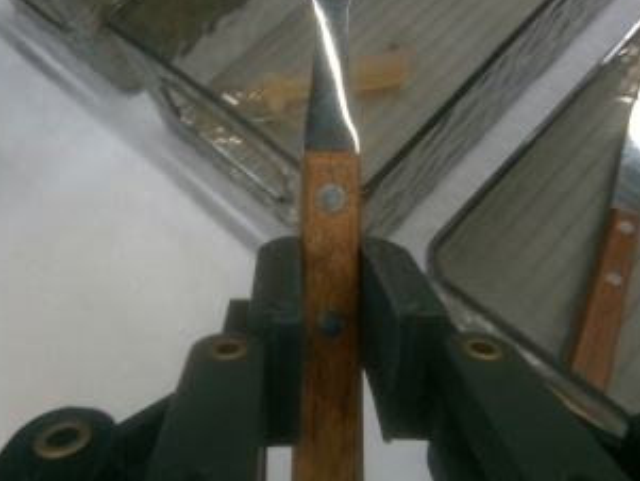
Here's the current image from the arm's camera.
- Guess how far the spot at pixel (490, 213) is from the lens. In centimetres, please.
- 23.4 cm from the camera.
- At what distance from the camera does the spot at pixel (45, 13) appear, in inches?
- The camera is 10.8 in from the spot at pixel (45, 13).
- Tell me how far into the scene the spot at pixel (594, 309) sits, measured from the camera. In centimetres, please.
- Somewhere near 20.4 cm.
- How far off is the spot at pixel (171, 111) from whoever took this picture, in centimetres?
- Estimated at 23.3 cm.
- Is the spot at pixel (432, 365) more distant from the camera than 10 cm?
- No
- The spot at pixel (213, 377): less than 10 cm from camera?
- Yes
